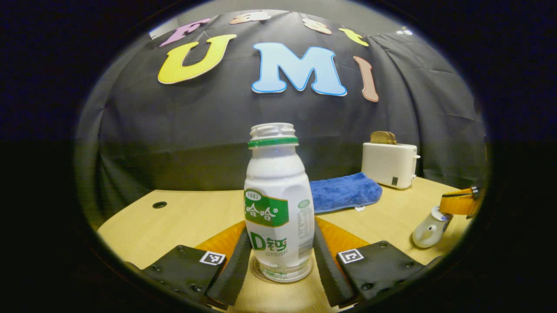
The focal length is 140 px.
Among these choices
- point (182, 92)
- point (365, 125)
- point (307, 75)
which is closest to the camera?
point (182, 92)

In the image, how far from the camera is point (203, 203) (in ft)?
1.225

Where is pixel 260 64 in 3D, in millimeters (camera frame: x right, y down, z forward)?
(-65, -393, 394)

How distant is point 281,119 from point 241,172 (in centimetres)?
24.1

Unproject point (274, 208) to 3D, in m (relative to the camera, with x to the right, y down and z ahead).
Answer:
(-0.002, 0.036, 0.084)

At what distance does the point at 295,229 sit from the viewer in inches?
3.46

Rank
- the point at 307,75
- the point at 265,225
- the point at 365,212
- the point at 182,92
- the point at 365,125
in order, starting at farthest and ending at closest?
1. the point at 365,125
2. the point at 307,75
3. the point at 182,92
4. the point at 365,212
5. the point at 265,225

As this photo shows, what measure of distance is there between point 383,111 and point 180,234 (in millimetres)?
944

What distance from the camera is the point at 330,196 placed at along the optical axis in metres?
0.322

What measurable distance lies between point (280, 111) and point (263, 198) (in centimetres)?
40.8

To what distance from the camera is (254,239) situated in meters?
0.095

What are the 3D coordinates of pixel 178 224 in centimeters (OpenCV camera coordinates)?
(-24.7, 18.4, 23.9)

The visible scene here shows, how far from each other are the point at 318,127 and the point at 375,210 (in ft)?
1.172

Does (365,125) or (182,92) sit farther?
(365,125)

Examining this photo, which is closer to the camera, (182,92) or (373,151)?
(182,92)

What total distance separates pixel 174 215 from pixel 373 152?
72.3cm

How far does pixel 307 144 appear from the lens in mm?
470

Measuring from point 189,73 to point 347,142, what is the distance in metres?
0.697

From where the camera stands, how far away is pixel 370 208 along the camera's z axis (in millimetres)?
287

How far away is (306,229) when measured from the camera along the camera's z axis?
0.094 m

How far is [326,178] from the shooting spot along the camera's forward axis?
51.0 cm

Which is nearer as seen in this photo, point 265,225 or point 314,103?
point 265,225

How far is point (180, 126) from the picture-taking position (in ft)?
1.243
